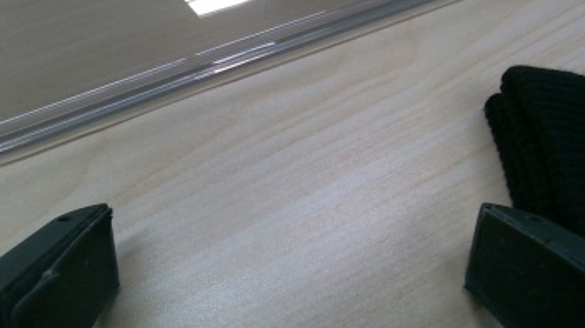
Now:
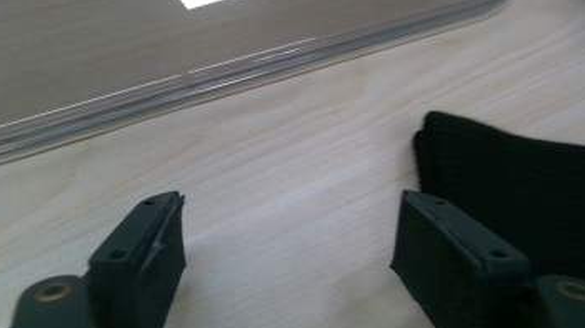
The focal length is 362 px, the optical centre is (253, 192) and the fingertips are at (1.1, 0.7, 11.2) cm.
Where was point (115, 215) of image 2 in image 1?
[134, 216]
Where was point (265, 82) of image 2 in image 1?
[299, 55]
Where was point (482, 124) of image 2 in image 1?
[582, 76]
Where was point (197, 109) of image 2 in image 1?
[225, 89]
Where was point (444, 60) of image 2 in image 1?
[509, 15]
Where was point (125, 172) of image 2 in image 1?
[145, 165]
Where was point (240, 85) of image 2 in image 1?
[267, 61]
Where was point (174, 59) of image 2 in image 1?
[180, 41]
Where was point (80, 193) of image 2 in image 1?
[95, 193]
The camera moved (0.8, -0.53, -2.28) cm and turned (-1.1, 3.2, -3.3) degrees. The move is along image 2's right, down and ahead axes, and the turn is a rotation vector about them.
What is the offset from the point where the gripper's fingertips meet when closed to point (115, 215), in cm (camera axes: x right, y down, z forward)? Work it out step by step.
Same point in image 1: (134, 216)
Lens distortion: small
Without the rotation = (134, 216) rotated by (1.1, -3.2, 3.3) degrees = (110, 202)
Shift in y = 202 - 215 = -13 px
Pixels from centre = 202 - 192 = 10 px
Depth = (focal length * move down - pixels from centre * move ahead) / shift = (362 * (-0.53) - 10 * (-2.28)) / (-13) = (-191.86 - (-22.8)) / (-13) = -169.06 / (-13) = 13.0 cm
Right of the camera = (x - centre x) * depth / focal length = (115 - 253) * 13.0 / 362 = -5.0 cm
Down from the camera = (y - centre y) * depth / focal length = (215 - 192) * 13.0 / 362 = 0.8 cm
Offset = (right, down, depth) - fingertips = (-5.0, 0.8, 13.0) - (1.1, 0.7, 11.2) = (-6.1, 0.1, 1.8) cm
Would closing now pinch that exact spot? no
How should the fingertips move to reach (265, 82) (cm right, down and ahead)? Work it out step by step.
Same point in image 1: (299, 55)
Lens distortion: small
Without the rotation = (299, 55) rotated by (1.1, -3.2, 3.3) degrees = (287, 50)
Shift in y = 50 - 82 = -32 px
Pixels from centre = 50 - 192 = -142 px
Depth = (focal length * move down - pixels from centre * move ahead) / shift = (362 * (-0.53) - (-142) * (-2.28)) / (-32) = (-191.86 - 323.76) / (-32) = -515.62 / (-32) = 16.1 cm
Right of the camera = (x - centre x) * depth / focal length = (265 - 253) * 16.1 / 362 = 0.5 cm
Down from the camera = (y - centre y) * depth / focal length = (82 - 192) * 16.1 / 362 = -4.9 cm
Offset = (right, down, depth) - fingertips = (0.5, -4.9, 16.1) - (1.1, 0.7, 11.2) = (-0.6, -5.6, 4.9) cm
Would closing now pinch that exact spot? no
